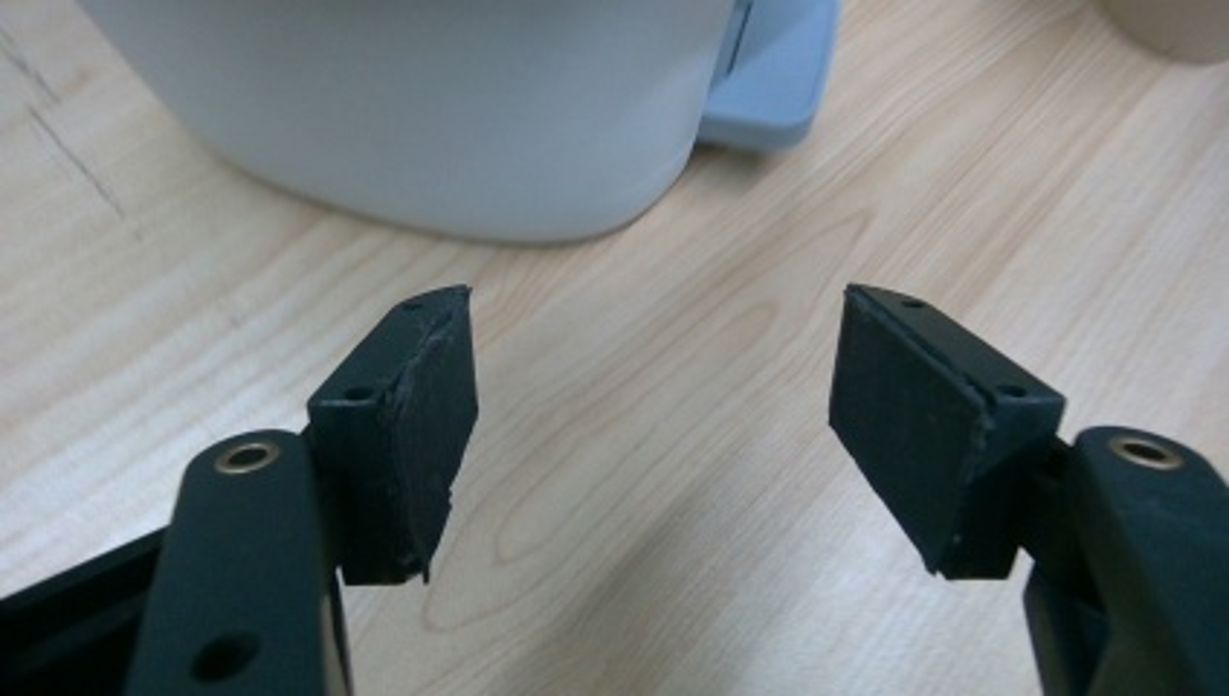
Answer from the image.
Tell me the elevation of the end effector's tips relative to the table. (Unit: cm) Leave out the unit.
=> 5.7
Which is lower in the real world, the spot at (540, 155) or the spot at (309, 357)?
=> spot at (309, 357)
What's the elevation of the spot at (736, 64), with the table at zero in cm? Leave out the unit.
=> 3.2
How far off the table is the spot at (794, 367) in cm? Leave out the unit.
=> 0.0
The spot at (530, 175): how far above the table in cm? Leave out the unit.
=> 2.9
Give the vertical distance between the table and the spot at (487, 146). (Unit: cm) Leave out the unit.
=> 3.8
